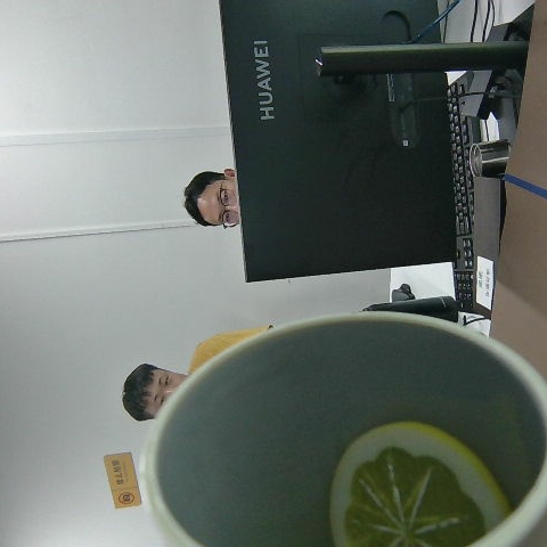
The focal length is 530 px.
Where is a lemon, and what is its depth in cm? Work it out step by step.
Location: (411, 487)
Endpoints: (333, 484), (496, 484)
Apparent size = 496 − 333 = 163 px
Actual size ≈ 4.5 cm
Distance from the camera = focal length × actual size / apparent size = 530 × 4.5 / 163 = 14.6 cm
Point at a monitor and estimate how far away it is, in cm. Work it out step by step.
Location: (343, 160)
Endpoints: (232, 141), (447, 120)
Apparent size = √((447 − 232)² + (141 − 120)²) = 216 px
Actual size ≈ 31.4 cm
Distance from the camera = focal length × actual size / apparent size = 530 × 31.4 / 216 = 77.0 cm
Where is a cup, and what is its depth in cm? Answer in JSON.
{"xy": [247, 443], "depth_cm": 14.5}
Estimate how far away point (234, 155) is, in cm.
70.3
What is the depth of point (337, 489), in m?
0.152
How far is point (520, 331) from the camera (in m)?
0.698
